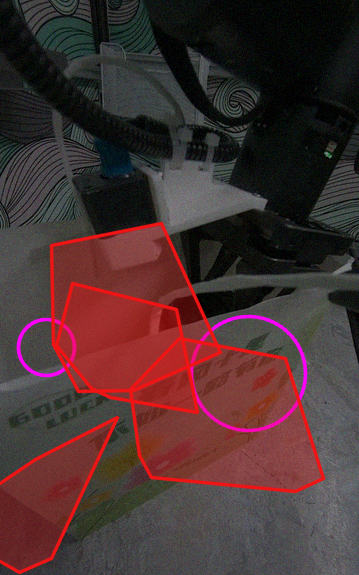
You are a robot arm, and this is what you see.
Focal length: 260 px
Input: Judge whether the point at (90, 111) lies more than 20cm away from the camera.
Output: no
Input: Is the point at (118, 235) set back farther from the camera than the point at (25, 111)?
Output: no
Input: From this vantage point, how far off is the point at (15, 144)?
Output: 62.0cm
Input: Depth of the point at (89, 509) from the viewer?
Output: 19.6cm
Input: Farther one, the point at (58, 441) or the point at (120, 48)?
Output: the point at (120, 48)
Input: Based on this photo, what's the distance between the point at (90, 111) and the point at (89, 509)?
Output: 25.7cm
